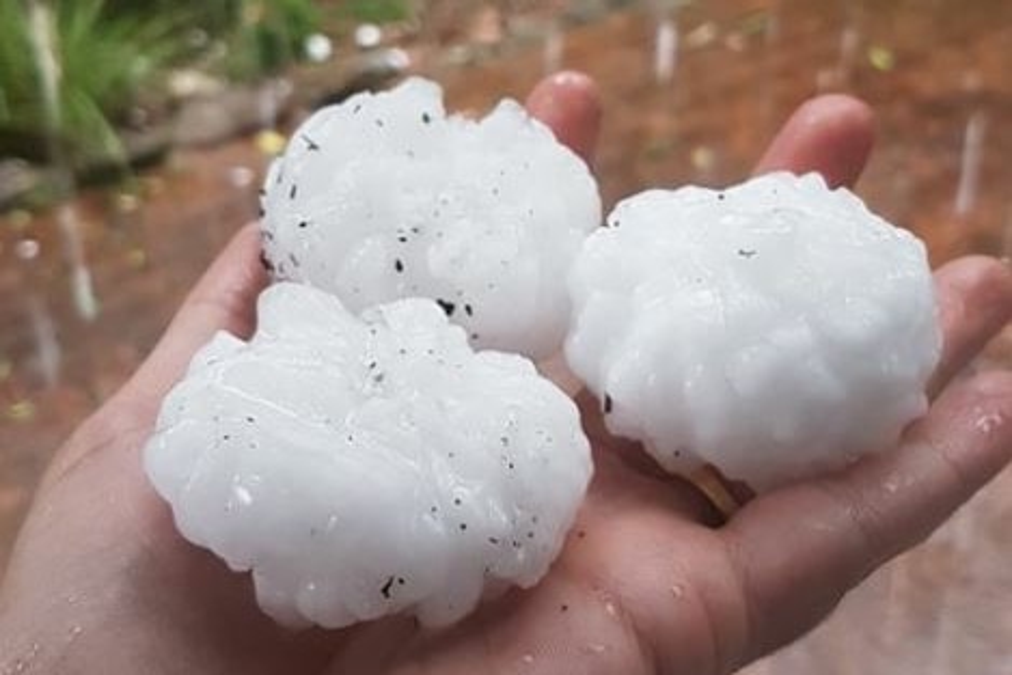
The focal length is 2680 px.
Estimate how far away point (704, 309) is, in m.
0.46
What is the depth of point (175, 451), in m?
0.44
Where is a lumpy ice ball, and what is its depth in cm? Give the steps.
Pixel: (370, 462)
Opposite edges: (158, 432), (581, 492)
Size in pixels = sqrt((581 - 158)**2 + (492 - 432)**2) = 427 px
Physical size ~ 7.0 cm
Distance = focal length * physical size / size in pixels = 2680 * 7.0 / 427 = 43.9 cm
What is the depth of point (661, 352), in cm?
46.1
